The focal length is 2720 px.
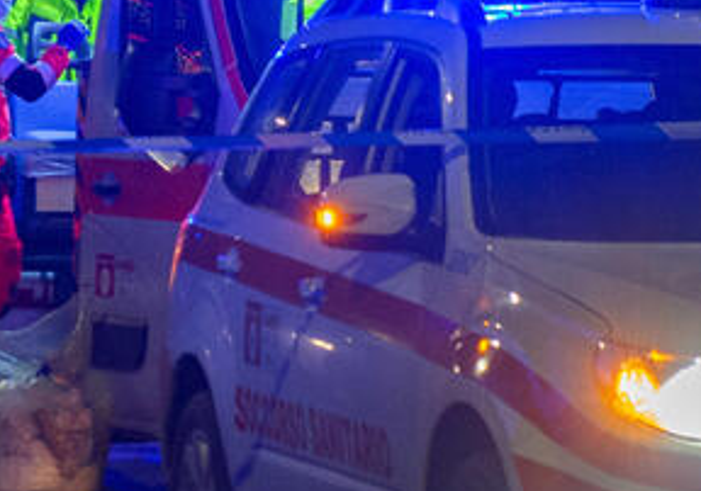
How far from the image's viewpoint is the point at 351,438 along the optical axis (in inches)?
254

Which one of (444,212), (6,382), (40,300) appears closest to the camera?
(444,212)

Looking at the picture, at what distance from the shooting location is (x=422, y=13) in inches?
274

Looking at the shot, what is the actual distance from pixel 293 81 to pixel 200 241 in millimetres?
524

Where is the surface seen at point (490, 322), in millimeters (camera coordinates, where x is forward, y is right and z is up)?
(5782, 297, -163)

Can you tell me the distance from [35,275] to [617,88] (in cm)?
532

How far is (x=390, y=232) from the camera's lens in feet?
20.3

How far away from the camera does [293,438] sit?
6.80 metres

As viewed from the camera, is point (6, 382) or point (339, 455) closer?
point (339, 455)

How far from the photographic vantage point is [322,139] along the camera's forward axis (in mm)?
7006

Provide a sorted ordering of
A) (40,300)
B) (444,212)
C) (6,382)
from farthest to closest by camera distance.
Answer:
(40,300) → (6,382) → (444,212)

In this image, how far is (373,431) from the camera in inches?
248

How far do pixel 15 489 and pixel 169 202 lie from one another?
1.18 metres

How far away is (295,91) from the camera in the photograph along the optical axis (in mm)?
7592

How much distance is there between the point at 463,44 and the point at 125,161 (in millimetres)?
3673

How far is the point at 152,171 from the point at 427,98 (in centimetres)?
333

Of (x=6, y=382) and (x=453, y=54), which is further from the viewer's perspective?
(x=6, y=382)

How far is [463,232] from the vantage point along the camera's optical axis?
20.2 feet

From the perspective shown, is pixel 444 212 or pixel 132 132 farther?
pixel 132 132

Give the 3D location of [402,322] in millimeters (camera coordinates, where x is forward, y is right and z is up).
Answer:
(6197, 119, -175)

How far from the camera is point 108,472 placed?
10996 millimetres

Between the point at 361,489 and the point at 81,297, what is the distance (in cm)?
404

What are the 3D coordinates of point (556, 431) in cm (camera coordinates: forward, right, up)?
(546, 41, -37)
